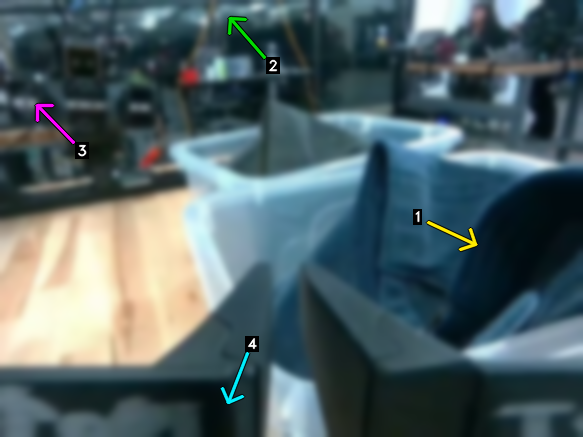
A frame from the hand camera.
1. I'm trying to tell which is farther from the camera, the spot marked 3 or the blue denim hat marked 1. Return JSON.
{"estimate": "spot marked 3"}
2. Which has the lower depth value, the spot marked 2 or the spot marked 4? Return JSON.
{"estimate": "spot marked 4"}
